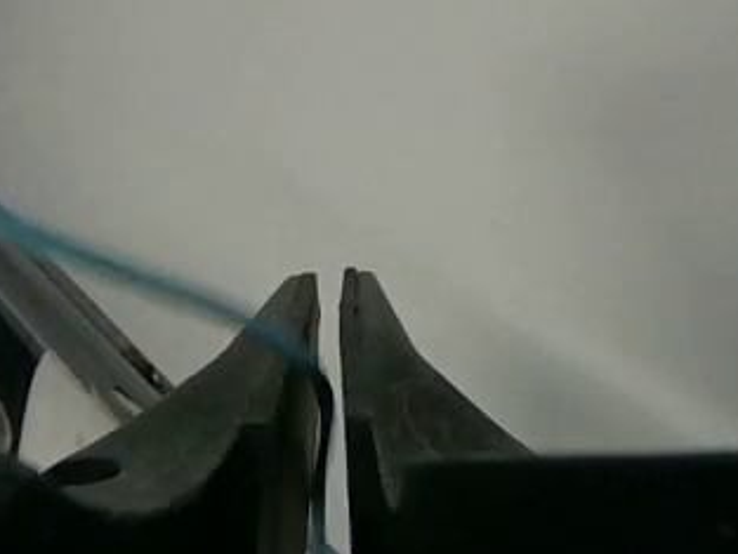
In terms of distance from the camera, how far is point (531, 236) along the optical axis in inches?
8.51

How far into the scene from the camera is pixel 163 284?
13.46 inches

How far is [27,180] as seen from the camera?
17.09 inches

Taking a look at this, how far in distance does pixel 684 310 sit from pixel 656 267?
0.01 metres

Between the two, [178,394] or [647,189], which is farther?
[647,189]

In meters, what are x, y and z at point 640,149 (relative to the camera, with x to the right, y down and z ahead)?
(0.057, -0.027, 0.194)

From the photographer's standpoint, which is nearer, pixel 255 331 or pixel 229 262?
pixel 255 331

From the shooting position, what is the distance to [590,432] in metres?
0.21

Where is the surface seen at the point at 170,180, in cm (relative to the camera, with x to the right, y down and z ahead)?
(-7.2, -3.5, 33.7)

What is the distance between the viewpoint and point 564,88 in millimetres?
207

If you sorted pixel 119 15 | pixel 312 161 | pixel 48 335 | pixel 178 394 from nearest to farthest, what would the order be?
pixel 178 394, pixel 312 161, pixel 119 15, pixel 48 335

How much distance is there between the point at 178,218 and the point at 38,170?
0.13 m

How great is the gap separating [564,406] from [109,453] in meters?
0.15

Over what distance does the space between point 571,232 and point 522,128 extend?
2.8cm

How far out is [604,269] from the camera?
20.2 cm

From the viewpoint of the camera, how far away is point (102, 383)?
0.38 metres

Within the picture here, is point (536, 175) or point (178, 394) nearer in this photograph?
point (178, 394)

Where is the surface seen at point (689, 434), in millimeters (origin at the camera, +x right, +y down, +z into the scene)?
(64, 31, 189)

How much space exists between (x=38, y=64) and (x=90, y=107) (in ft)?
0.20

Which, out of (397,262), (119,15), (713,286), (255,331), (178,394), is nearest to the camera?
(178,394)

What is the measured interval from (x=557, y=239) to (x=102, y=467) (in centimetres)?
15.0

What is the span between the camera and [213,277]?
0.32 meters

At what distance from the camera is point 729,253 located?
180 millimetres
